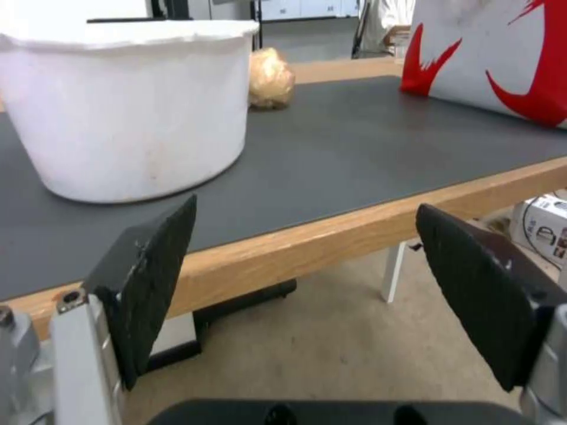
(1) In this picture, how far from the camera is the point at (436, 136)?
Solution: approximately 33.9 centimetres
(2) 8.6 centimetres: is the table @ (331, 236) farther than that from the camera?
Solution: yes
(3) how much further back is the bowl @ (127, 106) compared to the point at (460, 273)
Solution: approximately 9.0 centimetres
